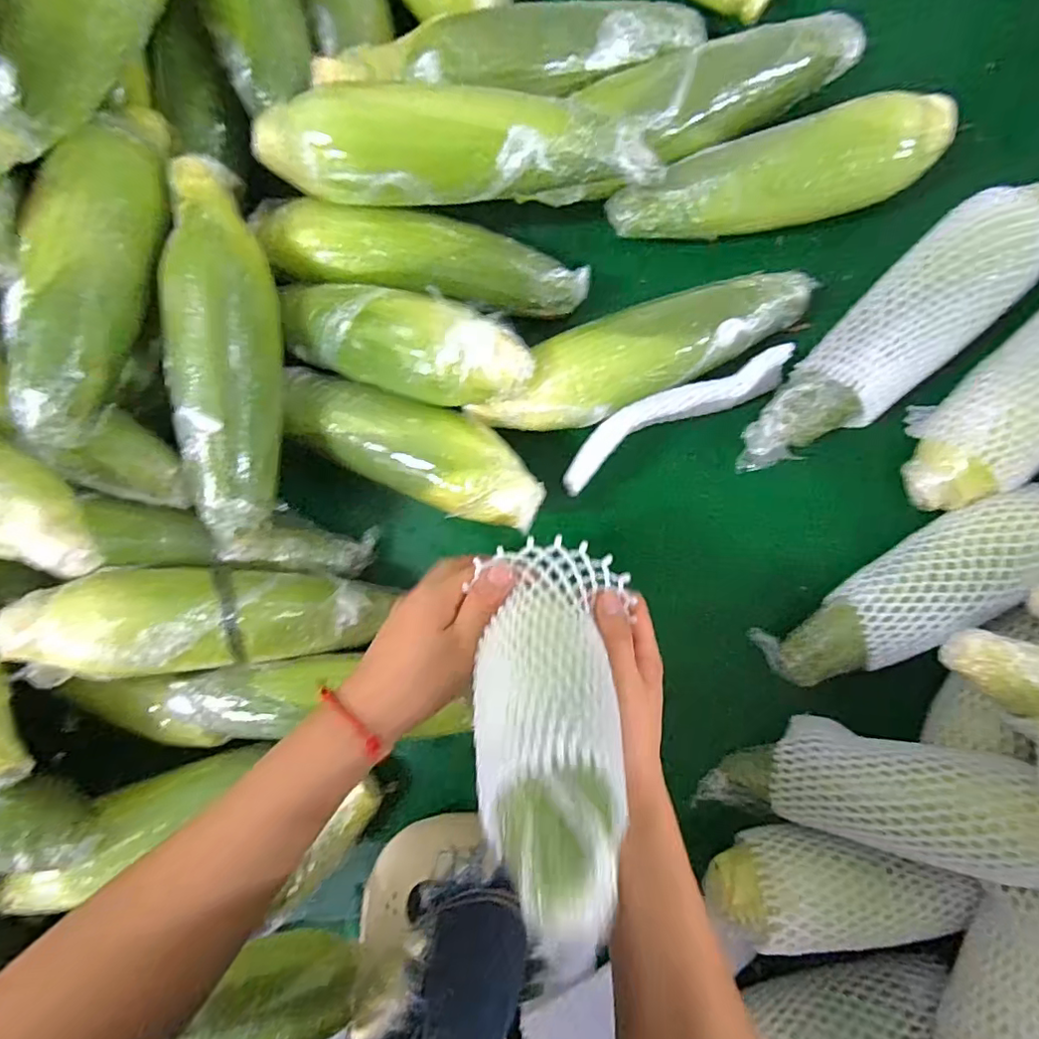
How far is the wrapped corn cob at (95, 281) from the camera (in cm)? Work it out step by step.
Endpoints: (119, 115), (39, 446)
Physical size ≈ 20.5 cm
Apparent size = √((119 − 39)² + (446 − 115)²) = 341 px
Focal length ≈ 580 px
Distance = focal length × physical size ÷ apparent size = 580 × 20.5 ÷ 341 = 34.9 cm
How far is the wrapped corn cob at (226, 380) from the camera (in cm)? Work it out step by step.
Endpoints: (196, 154), (229, 559)
Physical size ≈ 26.0 cm
Apparent size = √((229 − 196)² + (559 − 154)²) = 406 px
Distance = focal length × physical size ÷ apparent size = 580 × 26.0 ÷ 406 = 37.1 cm
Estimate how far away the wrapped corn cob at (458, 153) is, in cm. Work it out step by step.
Endpoints: (252, 150), (651, 150)
Physical size ≈ 25.7 cm
Apparent size = 651 − 252 = 399 px
Distance = focal length × physical size ÷ apparent size = 580 × 25.7 ÷ 399 = 37.4 cm
